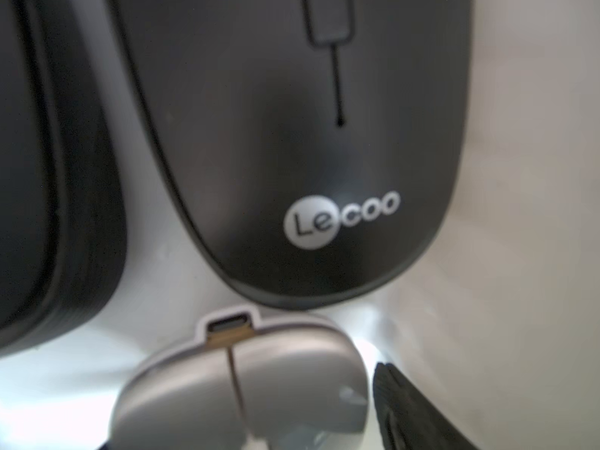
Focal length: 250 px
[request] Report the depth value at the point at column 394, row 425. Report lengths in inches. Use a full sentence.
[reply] The camera is separated from the point at column 394, row 425 by 3.3 inches.
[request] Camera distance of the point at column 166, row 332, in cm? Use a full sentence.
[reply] The estimated depth of the point at column 166, row 332 from the camera is 7.7 centimetres.
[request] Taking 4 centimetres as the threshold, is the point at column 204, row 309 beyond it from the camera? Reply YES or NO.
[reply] YES
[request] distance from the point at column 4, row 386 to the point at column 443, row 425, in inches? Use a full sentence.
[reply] The point at column 4, row 386 and the point at column 443, row 425 are 4.9 inches apart.
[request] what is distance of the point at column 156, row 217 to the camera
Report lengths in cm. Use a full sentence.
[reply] The estimated depth of the point at column 156, row 217 from the camera is 6.3 centimetres.
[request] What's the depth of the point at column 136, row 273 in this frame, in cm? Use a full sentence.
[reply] Measured from the camera, the point at column 136, row 273 is 6.7 centimetres away.
